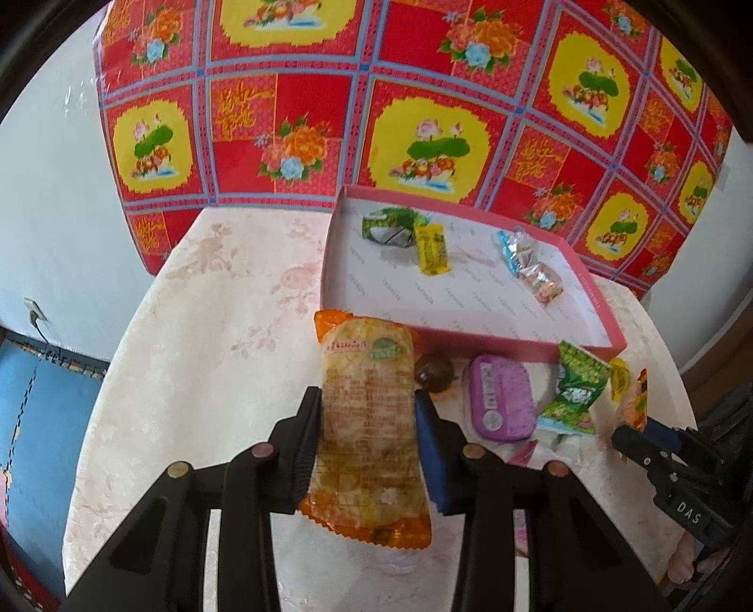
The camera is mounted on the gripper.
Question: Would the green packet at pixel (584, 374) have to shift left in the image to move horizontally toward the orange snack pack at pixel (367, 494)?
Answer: yes

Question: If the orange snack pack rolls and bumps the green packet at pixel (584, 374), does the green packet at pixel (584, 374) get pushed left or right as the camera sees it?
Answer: right

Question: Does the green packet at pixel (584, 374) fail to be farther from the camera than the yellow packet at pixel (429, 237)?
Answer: yes

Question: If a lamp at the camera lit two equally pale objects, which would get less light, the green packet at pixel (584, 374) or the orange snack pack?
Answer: the green packet

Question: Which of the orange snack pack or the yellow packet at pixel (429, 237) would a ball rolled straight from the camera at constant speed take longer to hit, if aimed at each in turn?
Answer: the yellow packet

